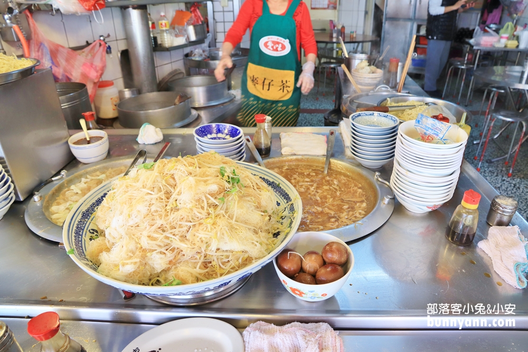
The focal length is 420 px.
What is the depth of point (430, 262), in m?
0.759
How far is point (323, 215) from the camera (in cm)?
91.4
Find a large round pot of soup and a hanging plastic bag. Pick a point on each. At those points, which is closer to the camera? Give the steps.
Large round pot of soup: at (337, 196), depth ≈ 98.0 cm
Hanging plastic bag: at (69, 59), depth ≈ 163.5 cm
Depths: 98.0 < 163.5
Answer: large round pot of soup
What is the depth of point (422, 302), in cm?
68.4
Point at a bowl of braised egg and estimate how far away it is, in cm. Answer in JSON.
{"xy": [314, 265], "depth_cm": 68.2}
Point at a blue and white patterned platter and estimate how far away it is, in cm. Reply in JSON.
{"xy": [90, 229], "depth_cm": 74.3}
